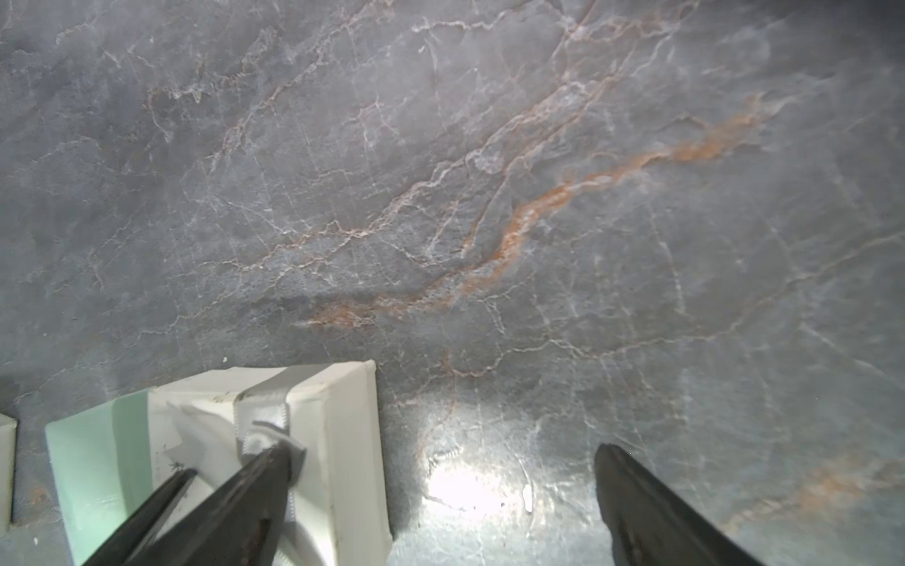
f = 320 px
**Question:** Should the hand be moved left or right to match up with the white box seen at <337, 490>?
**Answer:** left

